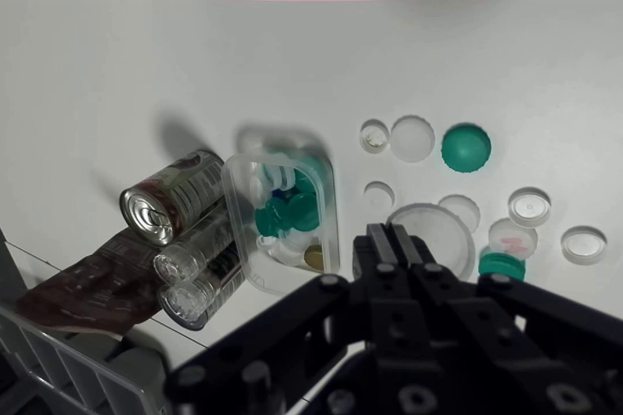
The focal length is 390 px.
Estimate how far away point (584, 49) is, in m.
0.27
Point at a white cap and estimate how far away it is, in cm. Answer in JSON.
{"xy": [511, 240], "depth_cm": 35.7}
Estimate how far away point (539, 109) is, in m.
0.30
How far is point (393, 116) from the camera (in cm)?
35.8
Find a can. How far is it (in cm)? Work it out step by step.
Position in the image: (165, 202)
Edge pixels: (162, 169), (193, 224)
Span in the image = √((193 − 162)² + (224 − 169)²) = 63 px
Real span ≈ 6.9 cm
Depth = focal length × real span ÷ span in the image = 390 × 6.9 ÷ 63 = 42.7 cm
